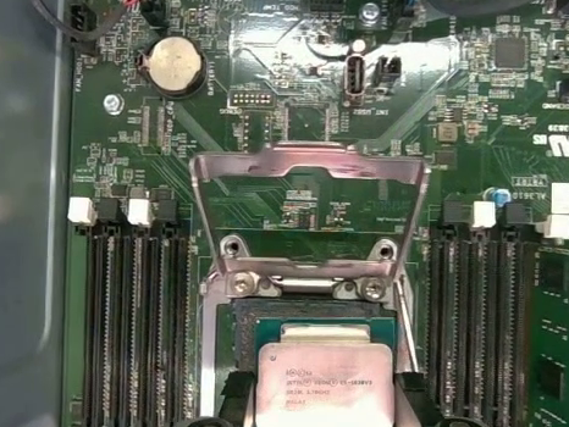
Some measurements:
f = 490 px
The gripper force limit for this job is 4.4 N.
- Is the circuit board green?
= Yes, the circuit board is green.
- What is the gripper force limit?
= The gripper force limit is 4.4 N.
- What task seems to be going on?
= Installing or removing a processor
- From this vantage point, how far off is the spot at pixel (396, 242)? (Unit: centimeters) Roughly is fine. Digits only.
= 17
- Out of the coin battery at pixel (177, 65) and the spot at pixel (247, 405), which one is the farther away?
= coin battery at pixel (177, 65)
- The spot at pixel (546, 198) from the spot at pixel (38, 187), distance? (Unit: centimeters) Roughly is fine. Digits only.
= 18
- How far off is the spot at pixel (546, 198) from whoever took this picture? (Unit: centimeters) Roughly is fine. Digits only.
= 17
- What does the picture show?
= A gripper holds a metal-topped processor over an open socket on a green motherboard, with memory slots on both sides and a coin battery near the top left.
